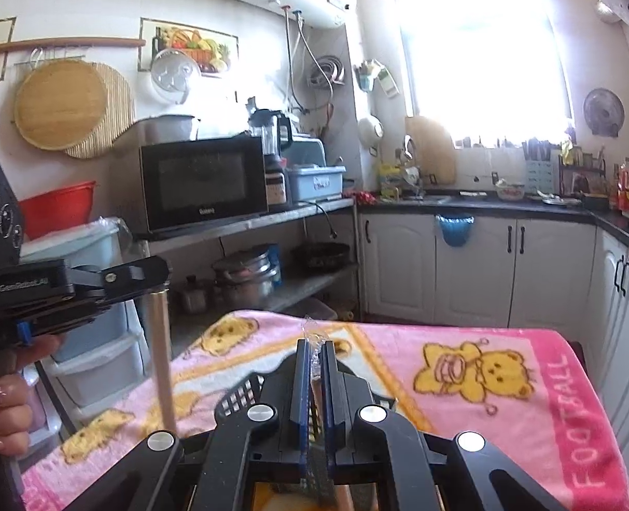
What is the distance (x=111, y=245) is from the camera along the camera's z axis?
2.468ft

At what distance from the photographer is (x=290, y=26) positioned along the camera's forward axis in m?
1.532

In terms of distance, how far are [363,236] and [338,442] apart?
1683 mm

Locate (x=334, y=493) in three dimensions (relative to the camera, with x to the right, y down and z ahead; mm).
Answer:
(21, 239, 255)

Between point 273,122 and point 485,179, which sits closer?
point 273,122

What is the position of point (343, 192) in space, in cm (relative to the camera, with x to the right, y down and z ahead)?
(15.8, -35.0, 174.3)

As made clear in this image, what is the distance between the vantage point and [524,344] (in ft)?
1.668

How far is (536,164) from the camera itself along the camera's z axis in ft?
4.914

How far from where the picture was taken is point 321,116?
1871 mm

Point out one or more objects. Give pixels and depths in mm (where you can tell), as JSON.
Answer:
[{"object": "pale wooden chopstick", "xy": [161, 346], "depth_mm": 182}, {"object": "plastic-wrapped chopstick", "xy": [313, 334]}, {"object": "microwave", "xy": [204, 186], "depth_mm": 897}, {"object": "pink bear blanket", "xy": [489, 429]}, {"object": "shelf", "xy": [266, 217]}]

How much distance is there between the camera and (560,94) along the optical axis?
1.357m

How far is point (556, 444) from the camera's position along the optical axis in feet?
0.866

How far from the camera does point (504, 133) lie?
64.38 inches

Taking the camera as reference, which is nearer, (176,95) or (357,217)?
(176,95)

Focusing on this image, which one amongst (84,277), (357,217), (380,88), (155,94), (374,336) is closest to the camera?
(84,277)

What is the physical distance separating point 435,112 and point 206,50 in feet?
4.875

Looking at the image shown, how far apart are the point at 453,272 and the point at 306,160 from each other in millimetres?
970

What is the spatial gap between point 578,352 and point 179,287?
1.816 m
